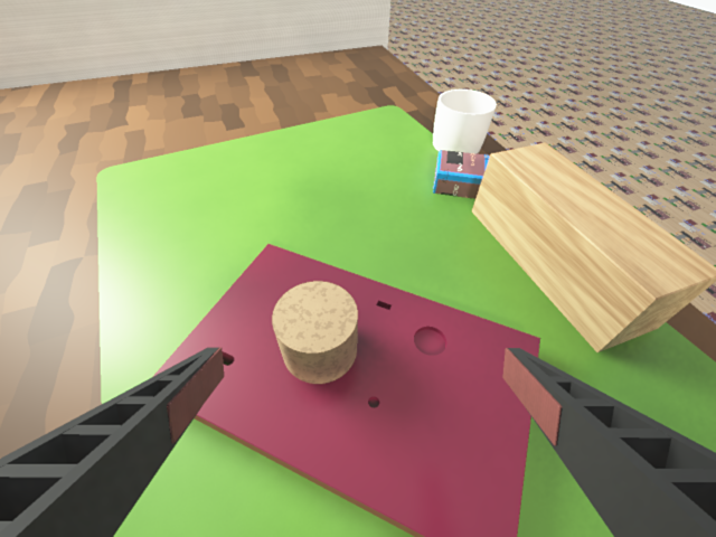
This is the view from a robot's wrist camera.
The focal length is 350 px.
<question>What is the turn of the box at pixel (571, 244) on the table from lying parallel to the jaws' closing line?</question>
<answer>69°</answer>
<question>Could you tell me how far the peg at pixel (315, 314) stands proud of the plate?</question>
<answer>4cm</answer>
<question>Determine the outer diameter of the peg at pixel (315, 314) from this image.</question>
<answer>5cm</answer>
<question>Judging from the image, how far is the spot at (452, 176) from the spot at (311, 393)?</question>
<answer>23cm</answer>
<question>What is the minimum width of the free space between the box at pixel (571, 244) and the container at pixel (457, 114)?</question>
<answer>8cm</answer>
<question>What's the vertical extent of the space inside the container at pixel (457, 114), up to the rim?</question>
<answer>5cm</answer>
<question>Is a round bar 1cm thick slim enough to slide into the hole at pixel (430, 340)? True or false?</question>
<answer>true</answer>
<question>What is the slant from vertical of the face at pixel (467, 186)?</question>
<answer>0°</answer>
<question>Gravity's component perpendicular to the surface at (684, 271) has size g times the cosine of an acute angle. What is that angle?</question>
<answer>0°</answer>
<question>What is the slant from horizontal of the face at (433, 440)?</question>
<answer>0°</answer>
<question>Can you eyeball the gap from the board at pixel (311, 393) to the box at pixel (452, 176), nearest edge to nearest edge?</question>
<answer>14cm</answer>
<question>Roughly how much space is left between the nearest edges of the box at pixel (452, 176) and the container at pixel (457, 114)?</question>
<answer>3cm</answer>
